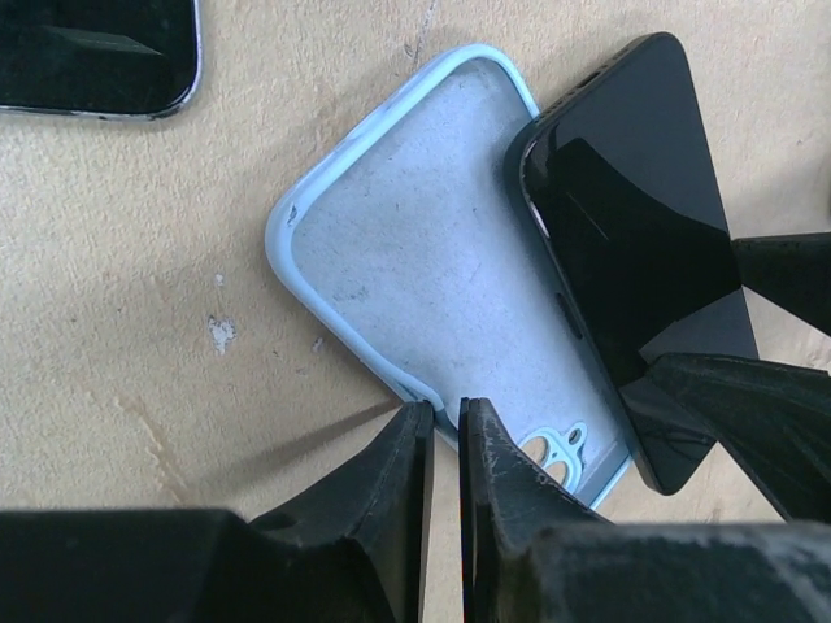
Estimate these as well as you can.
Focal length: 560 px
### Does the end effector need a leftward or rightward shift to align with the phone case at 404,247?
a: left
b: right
a: left

